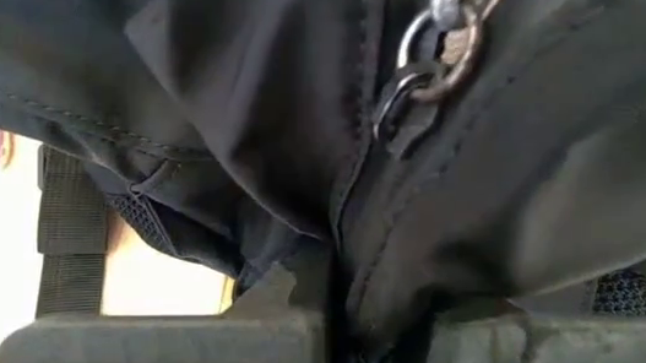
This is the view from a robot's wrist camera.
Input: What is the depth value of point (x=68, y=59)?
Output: 93 mm
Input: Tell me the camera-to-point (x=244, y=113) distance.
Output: 82 mm
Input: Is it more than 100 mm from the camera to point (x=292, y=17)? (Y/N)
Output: N
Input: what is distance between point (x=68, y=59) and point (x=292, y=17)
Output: 59 mm
